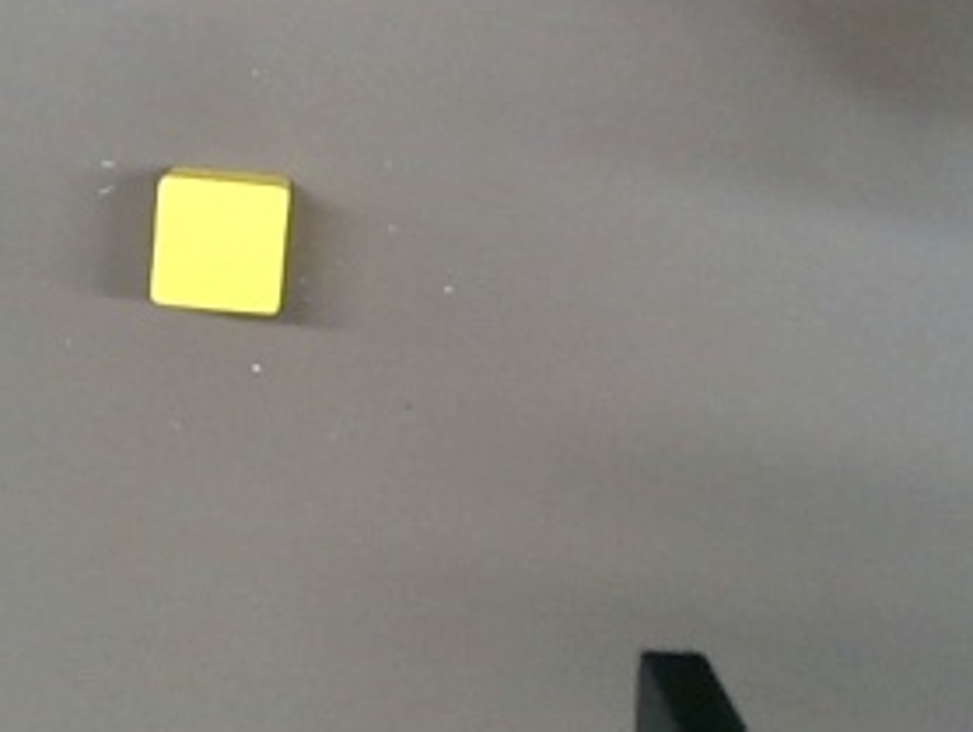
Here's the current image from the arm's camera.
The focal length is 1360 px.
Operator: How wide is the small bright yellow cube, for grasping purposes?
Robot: 50 millimetres
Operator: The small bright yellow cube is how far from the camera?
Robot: 516 millimetres
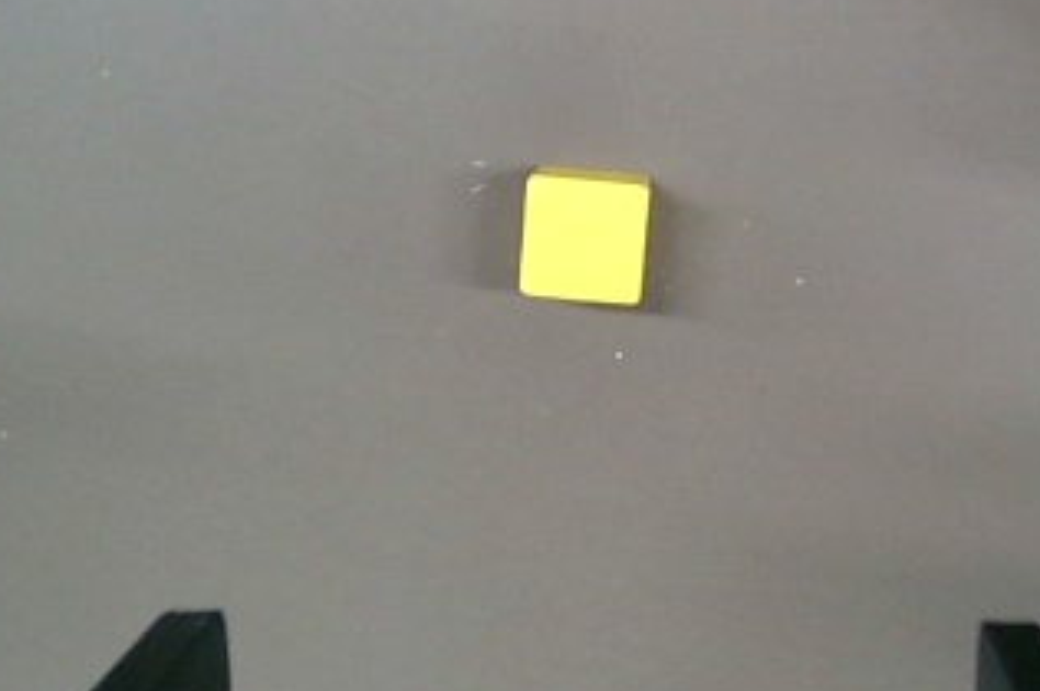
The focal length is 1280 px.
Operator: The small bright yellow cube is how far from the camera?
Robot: 516 millimetres
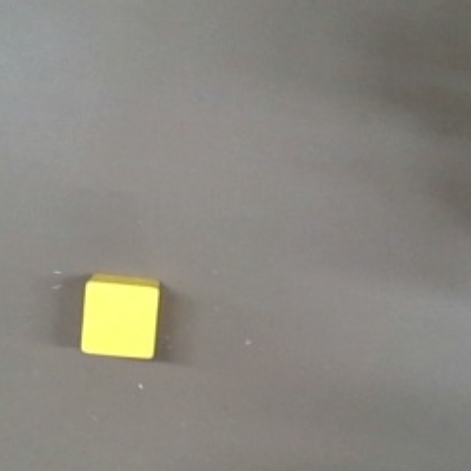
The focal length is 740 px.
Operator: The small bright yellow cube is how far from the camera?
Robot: 498 millimetres
